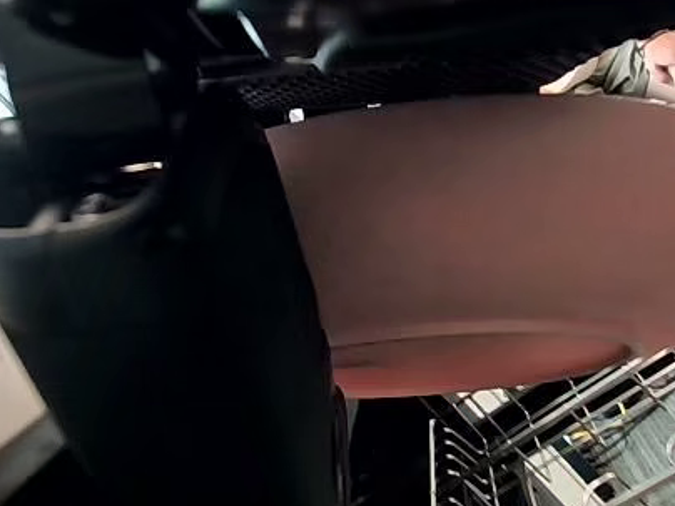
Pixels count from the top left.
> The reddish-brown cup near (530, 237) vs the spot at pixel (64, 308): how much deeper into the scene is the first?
~1.2 inches
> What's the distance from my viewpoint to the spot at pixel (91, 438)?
~2.5 inches
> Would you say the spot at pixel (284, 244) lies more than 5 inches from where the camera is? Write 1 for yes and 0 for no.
0
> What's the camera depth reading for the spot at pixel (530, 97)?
~3.1 inches
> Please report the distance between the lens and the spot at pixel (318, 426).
~2.9 inches
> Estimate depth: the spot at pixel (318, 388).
~2.9 inches
